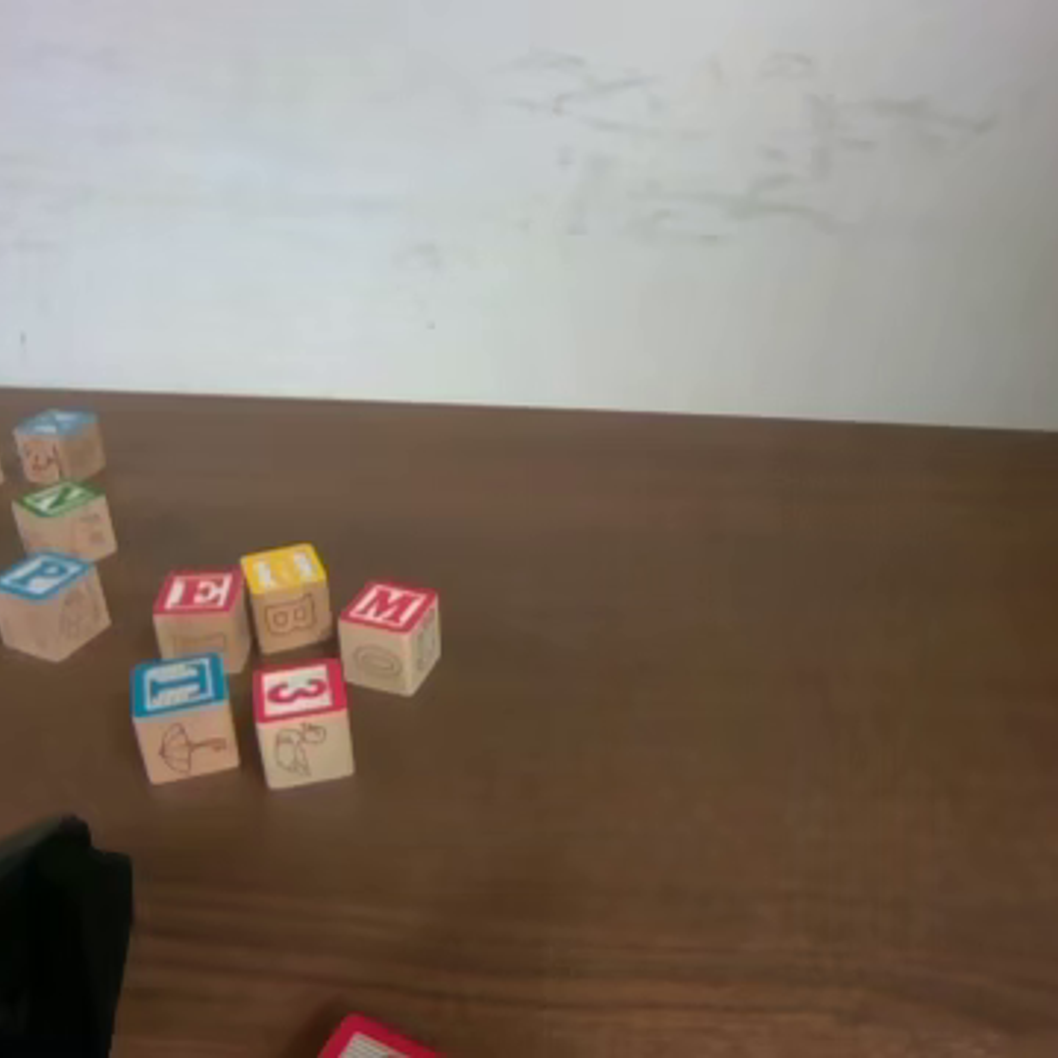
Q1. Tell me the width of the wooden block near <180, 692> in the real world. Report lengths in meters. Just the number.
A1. 0.029

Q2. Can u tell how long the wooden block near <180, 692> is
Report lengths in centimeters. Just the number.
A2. 4.1

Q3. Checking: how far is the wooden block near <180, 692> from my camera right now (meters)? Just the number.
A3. 0.327

